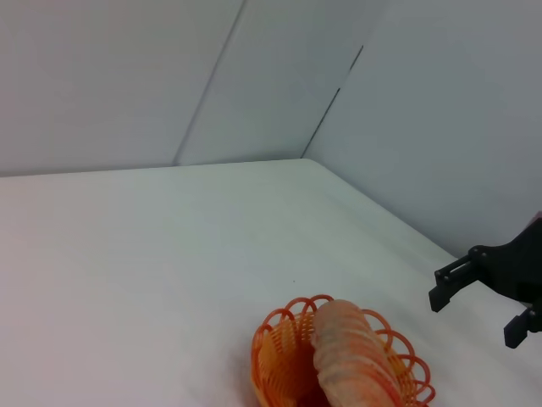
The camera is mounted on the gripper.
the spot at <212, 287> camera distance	45 centimeters.
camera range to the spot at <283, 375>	37 centimeters.
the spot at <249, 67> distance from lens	63 centimeters.
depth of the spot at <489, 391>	53 centimeters.
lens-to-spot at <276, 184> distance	75 centimeters.
